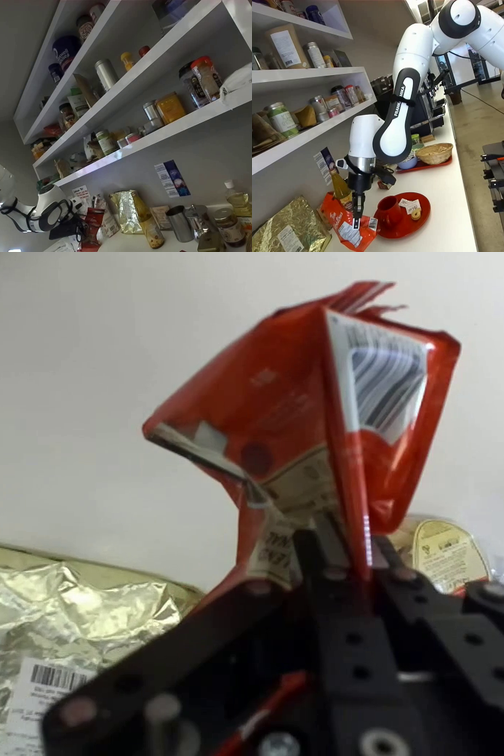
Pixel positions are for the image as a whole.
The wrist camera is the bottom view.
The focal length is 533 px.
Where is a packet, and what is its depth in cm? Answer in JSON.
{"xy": [309, 422], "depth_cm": 14.6}
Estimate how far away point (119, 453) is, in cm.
36.4
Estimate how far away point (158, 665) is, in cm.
9.6
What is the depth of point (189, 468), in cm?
38.2
